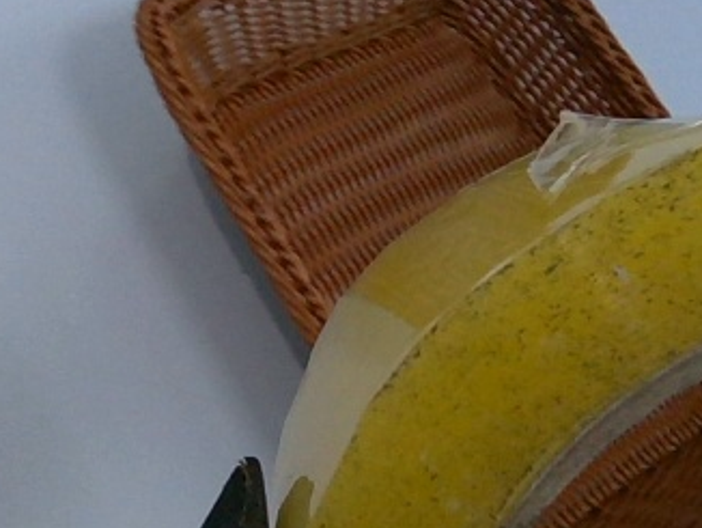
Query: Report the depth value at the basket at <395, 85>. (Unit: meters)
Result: 0.503 meters
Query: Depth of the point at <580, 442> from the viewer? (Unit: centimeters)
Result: 7.3 centimeters
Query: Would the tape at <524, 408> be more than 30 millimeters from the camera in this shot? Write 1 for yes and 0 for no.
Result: 1
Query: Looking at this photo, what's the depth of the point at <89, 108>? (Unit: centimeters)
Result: 44.1 centimeters
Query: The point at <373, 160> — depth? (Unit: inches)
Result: 18.6 inches
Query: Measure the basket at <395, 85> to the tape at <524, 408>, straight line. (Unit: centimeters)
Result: 44.7 centimeters
